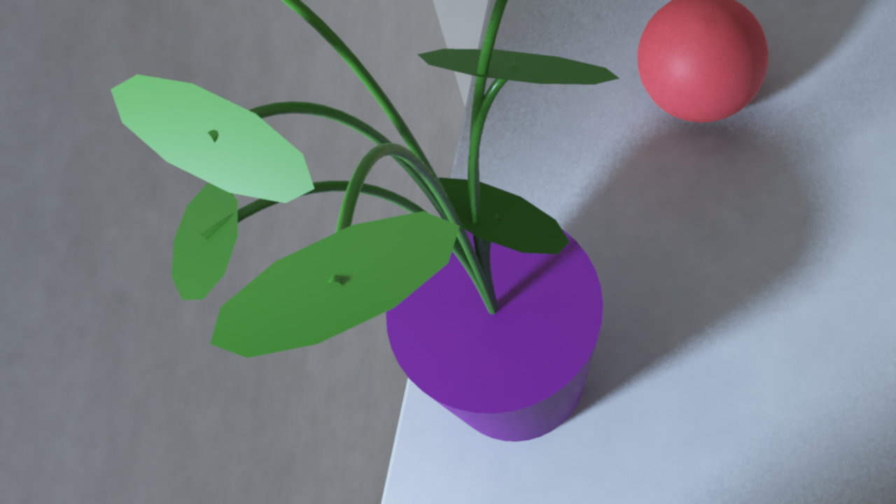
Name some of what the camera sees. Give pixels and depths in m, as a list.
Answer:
- ball (703, 59): 0.840 m

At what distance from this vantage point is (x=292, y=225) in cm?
129.8

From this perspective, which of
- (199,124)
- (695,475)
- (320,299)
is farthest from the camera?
(695,475)

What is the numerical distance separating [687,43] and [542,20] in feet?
0.383

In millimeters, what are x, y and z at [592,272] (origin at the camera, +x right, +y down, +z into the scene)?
(66, 9, 773)

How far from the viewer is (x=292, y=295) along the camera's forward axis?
46.9cm

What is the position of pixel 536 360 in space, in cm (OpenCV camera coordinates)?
(4.0, 4.9, 76.0)

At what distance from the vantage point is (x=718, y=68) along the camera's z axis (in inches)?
33.11

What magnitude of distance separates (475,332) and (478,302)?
0.59 inches

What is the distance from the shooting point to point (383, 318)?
160.4cm

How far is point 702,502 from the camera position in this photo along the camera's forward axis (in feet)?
2.671

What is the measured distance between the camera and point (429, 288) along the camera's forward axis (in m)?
0.783

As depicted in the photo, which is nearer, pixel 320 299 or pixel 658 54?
pixel 320 299

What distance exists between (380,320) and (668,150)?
0.735 meters

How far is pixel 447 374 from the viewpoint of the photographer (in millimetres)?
764

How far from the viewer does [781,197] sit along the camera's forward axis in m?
0.872

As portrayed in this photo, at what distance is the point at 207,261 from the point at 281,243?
2.373 ft

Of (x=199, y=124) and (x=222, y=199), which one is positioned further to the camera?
(x=222, y=199)
